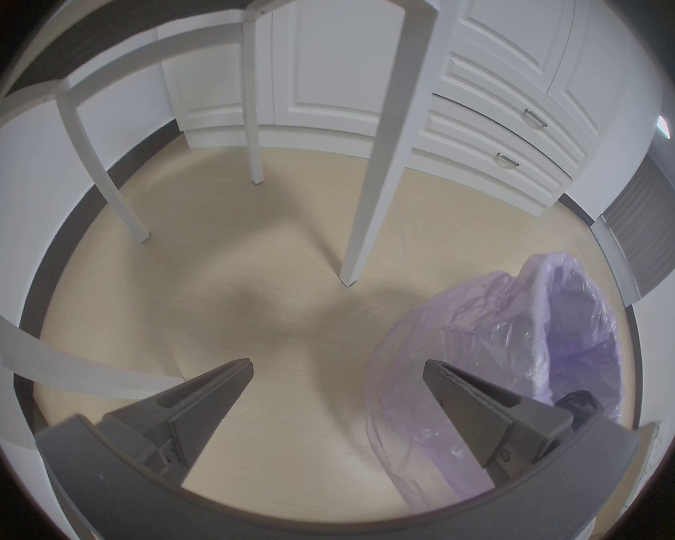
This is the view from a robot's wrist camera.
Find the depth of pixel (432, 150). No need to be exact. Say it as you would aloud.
fifty-two centimetres
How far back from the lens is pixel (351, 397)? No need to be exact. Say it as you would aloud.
twenty-four centimetres
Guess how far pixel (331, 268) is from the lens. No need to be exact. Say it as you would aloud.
thirty-five centimetres
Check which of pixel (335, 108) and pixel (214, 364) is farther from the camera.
pixel (335, 108)
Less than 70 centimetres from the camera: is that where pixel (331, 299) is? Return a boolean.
true
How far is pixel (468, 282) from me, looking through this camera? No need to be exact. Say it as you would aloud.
thirty-seven centimetres
